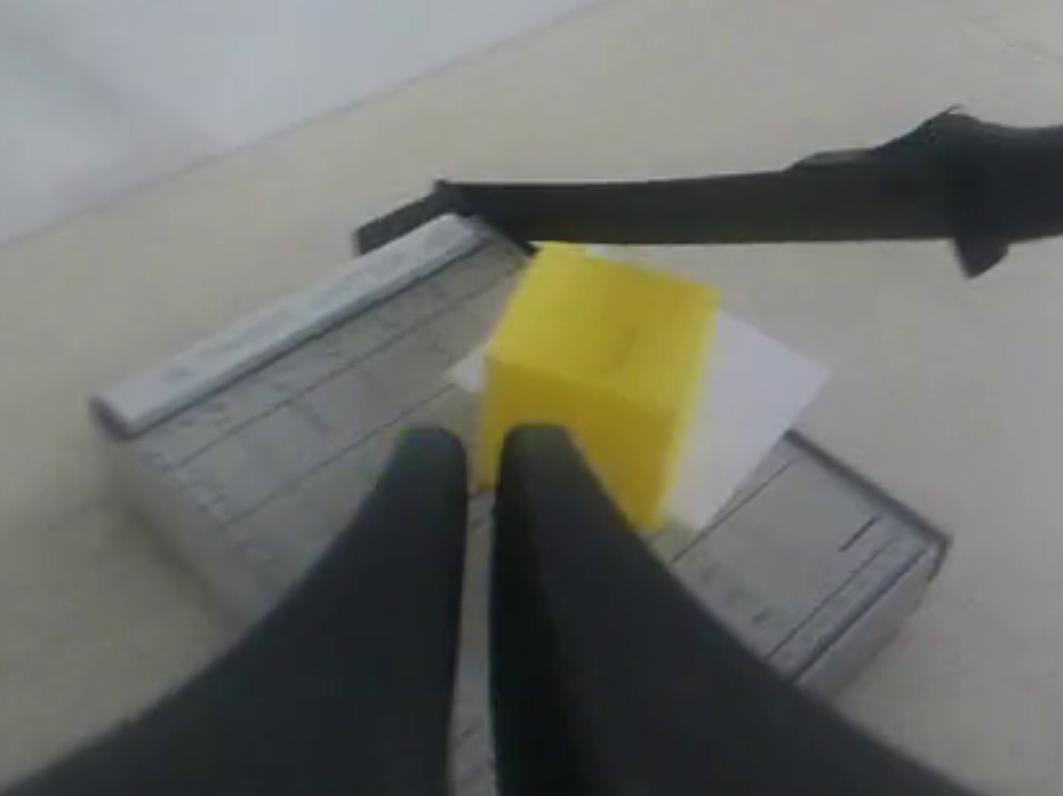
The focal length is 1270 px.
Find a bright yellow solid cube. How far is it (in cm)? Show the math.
Pixel: (597, 348)
Edges: (485, 353), (693, 409)
Apparent size = √((693 − 485)² + (409 − 353)²) = 215 px
True size ≈ 6.4 cm
Distance from the camera = focal length × true size ÷ apparent size = 1270 × 6.4 ÷ 215 = 37.8 cm
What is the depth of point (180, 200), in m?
0.593
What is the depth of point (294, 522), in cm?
40.5
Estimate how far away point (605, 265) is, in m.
0.416
